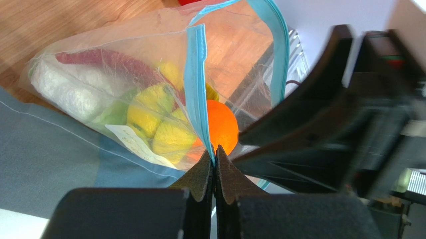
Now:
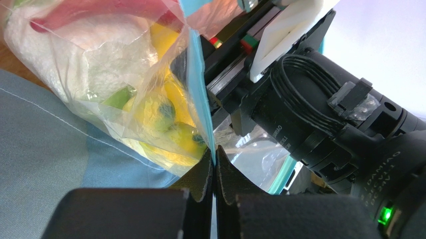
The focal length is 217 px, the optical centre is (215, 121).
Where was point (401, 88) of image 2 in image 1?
hidden
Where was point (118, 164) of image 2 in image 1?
[125, 169]
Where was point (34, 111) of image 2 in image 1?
[59, 131]
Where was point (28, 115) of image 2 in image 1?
[55, 134]
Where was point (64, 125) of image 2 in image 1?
[81, 141]
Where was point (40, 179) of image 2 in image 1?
[64, 176]
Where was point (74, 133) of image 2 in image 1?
[89, 146]
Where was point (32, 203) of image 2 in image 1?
[60, 193]
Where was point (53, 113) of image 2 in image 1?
[73, 132]
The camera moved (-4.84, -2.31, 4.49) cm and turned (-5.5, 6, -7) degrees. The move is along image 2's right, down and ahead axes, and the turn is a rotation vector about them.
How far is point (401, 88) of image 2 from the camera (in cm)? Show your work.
Match in image 1: hidden, so can't triangulate
Depth by eye ≈ 57.5 cm
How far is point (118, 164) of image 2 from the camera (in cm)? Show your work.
Match in image 1: (125, 169)
Lens distortion: small
Without the rotation = (125, 169) rotated by (5.5, -6, 7) degrees = (94, 136)
Parallax in y = 136 - 164 = -28 px
Pixels from centre = 136 - 121 = 15 px
Depth = (focal length * move down - pixels from centre * move ahead) / parallax = (217 * (-2.31) - 15 * 4.49) / (-28) = (-501.27 - 67.35) / (-28) = -568.62 / (-28) = 20.3 cm
